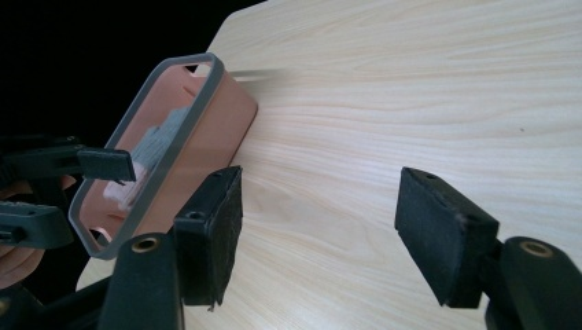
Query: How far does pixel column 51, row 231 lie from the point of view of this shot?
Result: I'd estimate 15.4 cm.
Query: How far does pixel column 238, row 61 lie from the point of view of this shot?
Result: I'd estimate 51.7 cm.
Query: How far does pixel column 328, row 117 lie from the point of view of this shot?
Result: I'd estimate 32.7 cm.
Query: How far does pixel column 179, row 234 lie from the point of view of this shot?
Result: I'd estimate 6.7 cm.
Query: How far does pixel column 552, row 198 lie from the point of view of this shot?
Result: I'd estimate 18.2 cm.
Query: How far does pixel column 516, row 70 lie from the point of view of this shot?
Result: I'd estimate 22.8 cm.
